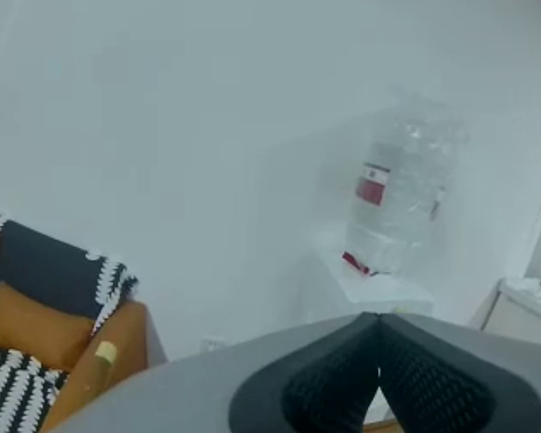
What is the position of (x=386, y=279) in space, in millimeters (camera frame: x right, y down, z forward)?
(321, 193, 693)

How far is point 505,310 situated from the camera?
3.122 feet

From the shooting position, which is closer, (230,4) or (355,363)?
(355,363)

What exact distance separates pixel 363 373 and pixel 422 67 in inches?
38.64

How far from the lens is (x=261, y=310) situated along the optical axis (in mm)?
937

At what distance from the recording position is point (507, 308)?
0.942 meters

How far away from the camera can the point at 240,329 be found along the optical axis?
95.7 centimetres

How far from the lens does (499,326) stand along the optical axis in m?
0.982

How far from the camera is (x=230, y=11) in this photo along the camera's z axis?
67.7cm

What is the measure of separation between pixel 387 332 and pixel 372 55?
0.882 metres

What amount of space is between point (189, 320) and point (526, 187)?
5.368 feet

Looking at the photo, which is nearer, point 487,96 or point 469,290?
point 487,96

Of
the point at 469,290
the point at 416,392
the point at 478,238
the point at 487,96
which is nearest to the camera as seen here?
the point at 416,392

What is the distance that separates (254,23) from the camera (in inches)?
27.00

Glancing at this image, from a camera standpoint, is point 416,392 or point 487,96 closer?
point 416,392

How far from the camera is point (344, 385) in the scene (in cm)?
8.7

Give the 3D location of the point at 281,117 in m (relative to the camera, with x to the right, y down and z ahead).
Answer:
(0.021, -0.296, 0.763)

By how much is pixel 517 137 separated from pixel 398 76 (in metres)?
0.730

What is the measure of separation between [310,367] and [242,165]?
2.482 ft

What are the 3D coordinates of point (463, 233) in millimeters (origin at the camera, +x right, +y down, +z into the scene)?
(806, 94, 899)

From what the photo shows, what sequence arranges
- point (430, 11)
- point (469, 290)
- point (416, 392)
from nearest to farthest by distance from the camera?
point (416, 392)
point (430, 11)
point (469, 290)

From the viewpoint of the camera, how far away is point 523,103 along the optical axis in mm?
744

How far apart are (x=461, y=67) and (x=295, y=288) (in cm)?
106.4
